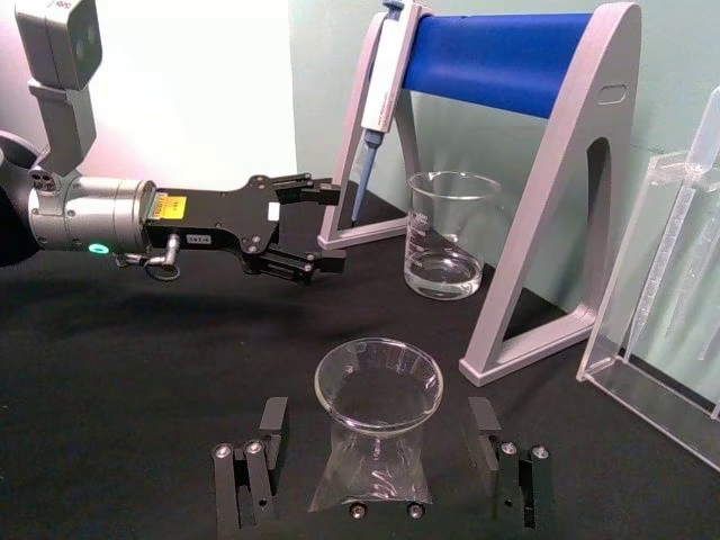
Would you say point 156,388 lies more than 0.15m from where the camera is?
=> Yes
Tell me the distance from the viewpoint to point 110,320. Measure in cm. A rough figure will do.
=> About 43cm from the camera.
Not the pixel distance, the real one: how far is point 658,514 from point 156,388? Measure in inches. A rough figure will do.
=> It's about 14in.
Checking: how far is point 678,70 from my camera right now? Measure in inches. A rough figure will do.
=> Roughly 13in.
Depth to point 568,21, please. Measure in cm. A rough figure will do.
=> I'd estimate 29cm.
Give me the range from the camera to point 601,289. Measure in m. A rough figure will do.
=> Point 601,289 sits about 0.40m away.
